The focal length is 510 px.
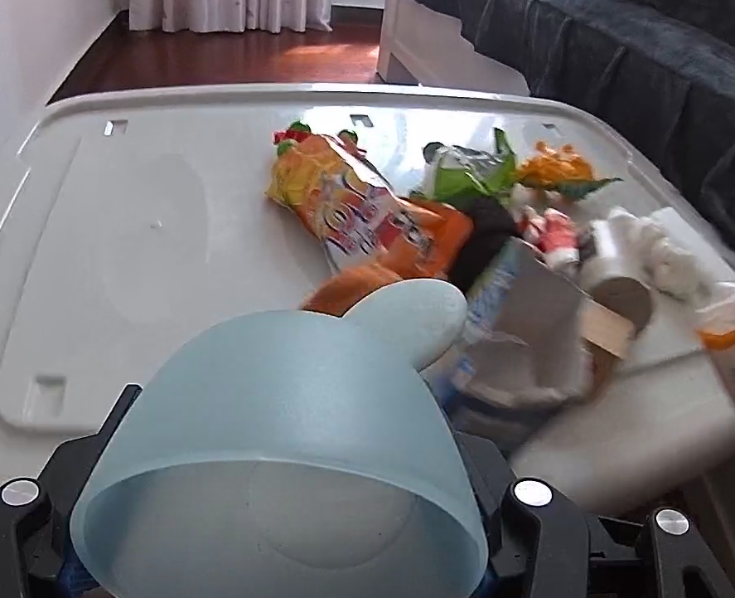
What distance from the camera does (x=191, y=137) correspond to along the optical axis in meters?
0.400

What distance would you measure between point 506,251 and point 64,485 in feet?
0.538

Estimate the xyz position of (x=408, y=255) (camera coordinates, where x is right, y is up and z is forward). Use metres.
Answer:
(0.023, 0.024, 0.281)

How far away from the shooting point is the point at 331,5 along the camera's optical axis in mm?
1948

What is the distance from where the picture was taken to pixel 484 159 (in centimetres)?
36.1

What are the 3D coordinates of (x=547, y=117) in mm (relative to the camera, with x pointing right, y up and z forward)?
(219, 207, 551)

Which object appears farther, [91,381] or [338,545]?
[91,381]

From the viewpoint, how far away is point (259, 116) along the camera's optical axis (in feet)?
1.448

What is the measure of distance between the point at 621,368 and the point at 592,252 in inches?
2.81

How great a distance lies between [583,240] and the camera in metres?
0.309

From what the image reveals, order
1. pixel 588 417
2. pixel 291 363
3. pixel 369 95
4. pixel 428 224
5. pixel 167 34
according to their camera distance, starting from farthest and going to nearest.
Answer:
pixel 167 34
pixel 369 95
pixel 428 224
pixel 588 417
pixel 291 363

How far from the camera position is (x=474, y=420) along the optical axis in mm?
192

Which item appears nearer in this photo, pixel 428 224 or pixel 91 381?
pixel 91 381

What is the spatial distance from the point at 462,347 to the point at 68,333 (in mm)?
196

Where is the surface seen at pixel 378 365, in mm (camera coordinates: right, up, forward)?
(2, -11, 85)

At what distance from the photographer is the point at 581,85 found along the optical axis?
0.615 metres

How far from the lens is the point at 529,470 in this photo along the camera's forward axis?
0.215m

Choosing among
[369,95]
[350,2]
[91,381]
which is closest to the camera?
[91,381]

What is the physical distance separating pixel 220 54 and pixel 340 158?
62.04 inches

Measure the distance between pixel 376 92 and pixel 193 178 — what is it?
0.241m

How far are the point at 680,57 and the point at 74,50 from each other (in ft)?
4.847

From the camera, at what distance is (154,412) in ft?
0.235

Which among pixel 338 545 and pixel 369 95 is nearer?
pixel 338 545
